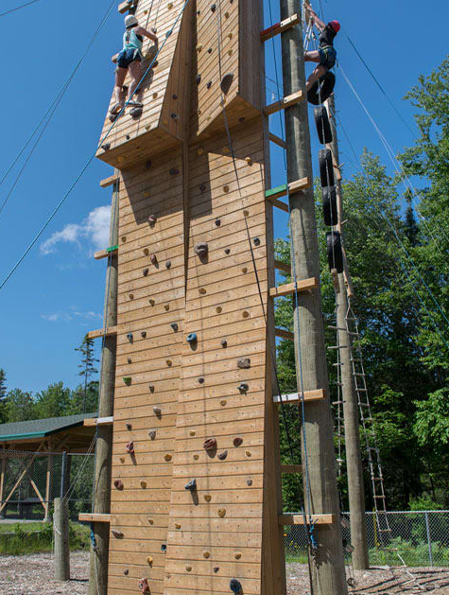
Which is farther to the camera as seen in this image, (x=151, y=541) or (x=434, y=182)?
(x=434, y=182)

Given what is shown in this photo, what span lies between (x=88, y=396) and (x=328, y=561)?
55735mm

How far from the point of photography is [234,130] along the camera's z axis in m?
6.68

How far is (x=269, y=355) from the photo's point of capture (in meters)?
5.74

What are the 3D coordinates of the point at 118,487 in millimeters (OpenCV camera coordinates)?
(-1335, 2396, 6755)

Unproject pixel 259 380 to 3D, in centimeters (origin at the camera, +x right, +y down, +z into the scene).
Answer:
(37, 88, 562)

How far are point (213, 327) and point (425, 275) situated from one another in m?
14.8

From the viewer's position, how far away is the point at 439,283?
18.9 metres

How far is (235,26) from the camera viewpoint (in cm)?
655

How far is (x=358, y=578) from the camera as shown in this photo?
30.0ft

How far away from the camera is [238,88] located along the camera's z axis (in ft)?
20.5

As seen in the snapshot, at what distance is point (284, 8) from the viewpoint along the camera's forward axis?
266 inches

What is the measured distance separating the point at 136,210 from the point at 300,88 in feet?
9.26

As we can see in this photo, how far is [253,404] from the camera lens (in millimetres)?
5573

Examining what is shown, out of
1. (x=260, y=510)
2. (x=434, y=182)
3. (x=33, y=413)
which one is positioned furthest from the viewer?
(x=33, y=413)

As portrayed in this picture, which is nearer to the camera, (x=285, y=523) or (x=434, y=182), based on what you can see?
(x=285, y=523)

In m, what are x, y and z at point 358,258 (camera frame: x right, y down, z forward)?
(5.93, -1.71, 23.08)

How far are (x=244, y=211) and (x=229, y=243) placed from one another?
0.43 meters

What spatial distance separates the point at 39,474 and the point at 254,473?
839 inches

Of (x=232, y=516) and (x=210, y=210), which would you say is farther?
(x=210, y=210)

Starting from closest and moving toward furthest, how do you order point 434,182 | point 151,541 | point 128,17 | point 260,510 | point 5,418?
1. point 260,510
2. point 151,541
3. point 128,17
4. point 434,182
5. point 5,418

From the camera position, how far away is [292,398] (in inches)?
212

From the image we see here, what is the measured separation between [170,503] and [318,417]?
197 centimetres
